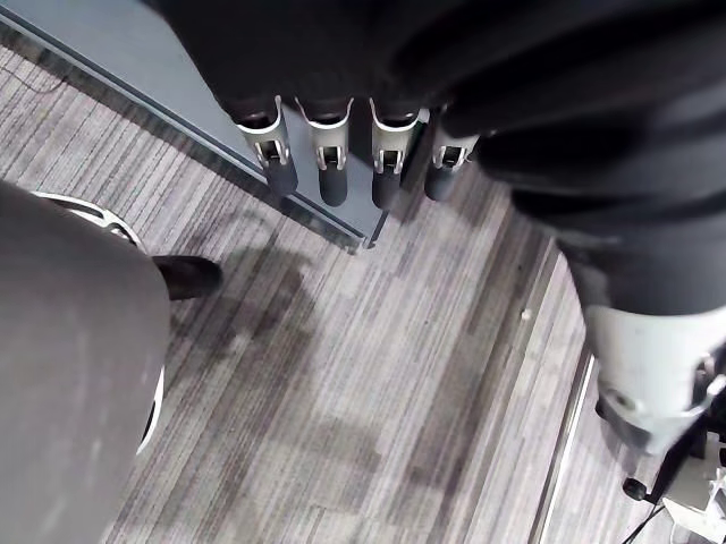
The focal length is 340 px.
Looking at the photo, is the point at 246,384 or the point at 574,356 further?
the point at 574,356

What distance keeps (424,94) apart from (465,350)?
73.9cm

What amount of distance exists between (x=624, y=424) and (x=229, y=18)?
160 millimetres

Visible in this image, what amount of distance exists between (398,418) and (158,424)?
41.3 centimetres

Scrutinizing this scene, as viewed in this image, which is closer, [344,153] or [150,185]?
[344,153]

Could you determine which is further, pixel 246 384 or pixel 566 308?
pixel 566 308

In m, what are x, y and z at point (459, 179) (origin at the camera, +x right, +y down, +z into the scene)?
(0.190, -0.227, 0.770)

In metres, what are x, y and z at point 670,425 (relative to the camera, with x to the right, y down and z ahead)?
(0.098, 0.047, 0.114)

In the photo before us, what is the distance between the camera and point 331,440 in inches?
24.70

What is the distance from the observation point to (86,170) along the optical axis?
1.615 feet

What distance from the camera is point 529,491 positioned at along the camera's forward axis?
0.83 m

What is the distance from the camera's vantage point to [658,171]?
5.9 centimetres

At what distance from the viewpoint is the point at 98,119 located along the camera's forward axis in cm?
49.7

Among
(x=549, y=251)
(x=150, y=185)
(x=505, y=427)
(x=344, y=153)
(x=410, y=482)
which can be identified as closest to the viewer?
(x=344, y=153)

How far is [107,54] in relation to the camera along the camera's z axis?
0.41 meters

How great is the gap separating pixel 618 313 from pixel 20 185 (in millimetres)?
668

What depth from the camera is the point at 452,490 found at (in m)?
0.73

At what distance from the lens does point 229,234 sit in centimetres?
57.2

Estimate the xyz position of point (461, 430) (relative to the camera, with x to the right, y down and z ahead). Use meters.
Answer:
(0.187, 0.320, 0.748)

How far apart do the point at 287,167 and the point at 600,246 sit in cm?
11.7

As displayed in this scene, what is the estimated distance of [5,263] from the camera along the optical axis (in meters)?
0.13

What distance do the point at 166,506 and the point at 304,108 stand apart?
0.64 metres

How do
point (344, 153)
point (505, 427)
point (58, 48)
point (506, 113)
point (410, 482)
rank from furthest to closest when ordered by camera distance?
point (505, 427) → point (410, 482) → point (58, 48) → point (344, 153) → point (506, 113)
